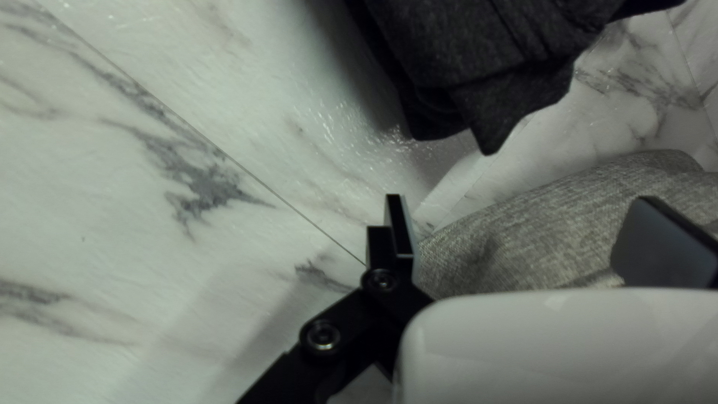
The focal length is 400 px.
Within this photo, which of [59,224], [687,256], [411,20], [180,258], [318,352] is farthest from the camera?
[180,258]

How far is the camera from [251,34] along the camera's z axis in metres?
0.217

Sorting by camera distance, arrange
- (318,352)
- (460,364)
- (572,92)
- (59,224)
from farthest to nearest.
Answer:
(572,92), (59,224), (318,352), (460,364)

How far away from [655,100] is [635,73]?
0.127 feet

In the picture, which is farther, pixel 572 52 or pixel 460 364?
pixel 572 52

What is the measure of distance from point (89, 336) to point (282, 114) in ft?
0.579

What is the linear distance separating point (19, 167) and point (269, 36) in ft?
0.473

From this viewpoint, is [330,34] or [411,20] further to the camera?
[330,34]

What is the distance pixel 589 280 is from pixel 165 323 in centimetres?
25.2

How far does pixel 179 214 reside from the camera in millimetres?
234

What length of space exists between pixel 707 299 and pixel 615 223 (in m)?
0.193

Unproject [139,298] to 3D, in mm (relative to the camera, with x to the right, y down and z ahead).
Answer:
(-130, 59, 241)

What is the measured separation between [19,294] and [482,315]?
25.4cm

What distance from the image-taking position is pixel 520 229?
0.250m

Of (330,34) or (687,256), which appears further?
(330,34)

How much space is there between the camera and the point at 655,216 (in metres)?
0.130

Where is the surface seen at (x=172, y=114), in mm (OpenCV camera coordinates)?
(-99, -48, 216)

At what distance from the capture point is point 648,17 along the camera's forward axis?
12.15 inches

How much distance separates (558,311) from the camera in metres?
0.074

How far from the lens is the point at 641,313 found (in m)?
0.074

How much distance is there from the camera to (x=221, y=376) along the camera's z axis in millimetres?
279

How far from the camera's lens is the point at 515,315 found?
7.4cm

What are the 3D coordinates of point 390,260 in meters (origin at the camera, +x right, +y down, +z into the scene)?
(0.010, 0.016, 0.112)
